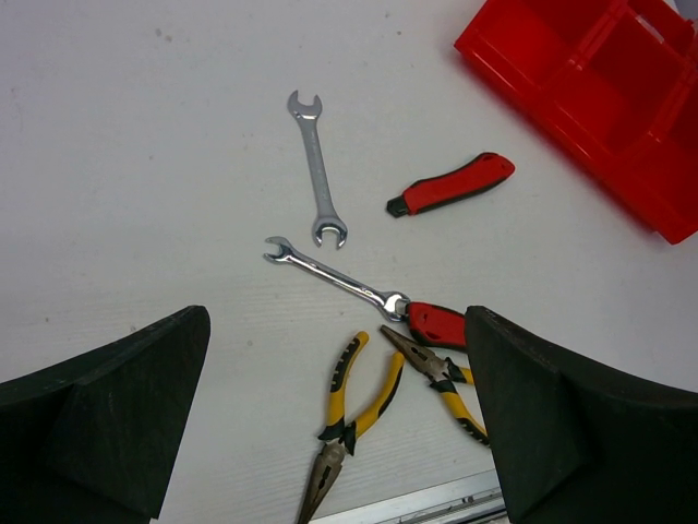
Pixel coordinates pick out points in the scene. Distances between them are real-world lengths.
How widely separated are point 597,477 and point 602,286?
48.1 centimetres

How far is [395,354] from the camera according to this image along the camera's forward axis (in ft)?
1.257

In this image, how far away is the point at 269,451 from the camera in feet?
1.114

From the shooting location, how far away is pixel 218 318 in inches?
13.97

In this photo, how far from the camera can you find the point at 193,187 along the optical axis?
378mm

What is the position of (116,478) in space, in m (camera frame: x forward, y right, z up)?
(0.093, -0.052, -0.046)

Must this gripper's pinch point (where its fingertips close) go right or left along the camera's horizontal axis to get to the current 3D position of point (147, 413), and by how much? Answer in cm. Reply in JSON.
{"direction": "left", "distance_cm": 4.6}

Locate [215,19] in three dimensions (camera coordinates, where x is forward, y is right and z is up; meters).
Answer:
(0.430, -0.139, 0.254)

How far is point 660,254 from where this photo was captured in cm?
52.2

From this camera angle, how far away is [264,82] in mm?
426

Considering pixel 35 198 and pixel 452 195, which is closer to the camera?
pixel 35 198

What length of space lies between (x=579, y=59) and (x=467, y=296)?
0.292 meters

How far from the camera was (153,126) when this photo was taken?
38.2cm

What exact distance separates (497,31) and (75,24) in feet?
1.537

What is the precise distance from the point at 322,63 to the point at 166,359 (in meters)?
0.415

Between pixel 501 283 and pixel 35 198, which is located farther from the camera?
pixel 501 283

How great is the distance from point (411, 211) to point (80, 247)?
0.961 feet

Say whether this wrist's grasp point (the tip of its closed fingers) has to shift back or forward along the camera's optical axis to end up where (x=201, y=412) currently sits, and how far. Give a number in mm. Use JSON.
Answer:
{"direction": "forward", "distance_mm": 183}

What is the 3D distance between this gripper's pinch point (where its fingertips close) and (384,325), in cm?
24.7

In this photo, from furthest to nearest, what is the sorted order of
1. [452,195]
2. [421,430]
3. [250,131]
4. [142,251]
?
[452,195], [250,131], [421,430], [142,251]

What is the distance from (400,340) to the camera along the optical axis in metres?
0.388

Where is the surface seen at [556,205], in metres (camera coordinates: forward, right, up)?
(0.495, 0.239, 0.073)

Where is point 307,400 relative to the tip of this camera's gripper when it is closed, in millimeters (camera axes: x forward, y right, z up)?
(209, -32, -94)

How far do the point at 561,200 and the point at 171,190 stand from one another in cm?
42.4

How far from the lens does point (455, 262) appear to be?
1.427ft

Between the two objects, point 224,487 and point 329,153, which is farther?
point 329,153

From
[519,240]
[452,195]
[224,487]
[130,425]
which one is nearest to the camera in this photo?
[130,425]
